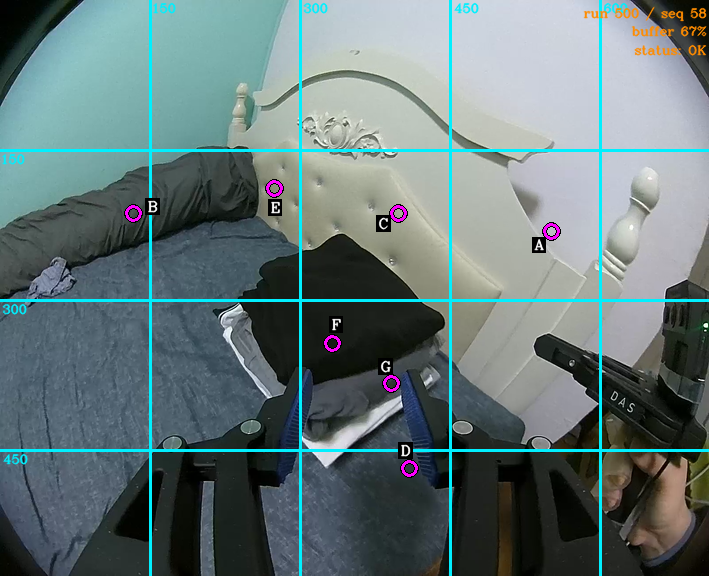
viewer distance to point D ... 15in
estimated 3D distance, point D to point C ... 20in
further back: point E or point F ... Point E
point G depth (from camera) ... 14in
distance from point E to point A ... 33in
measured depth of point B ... 26in
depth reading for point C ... 23in
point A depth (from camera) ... 17in
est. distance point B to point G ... 37in
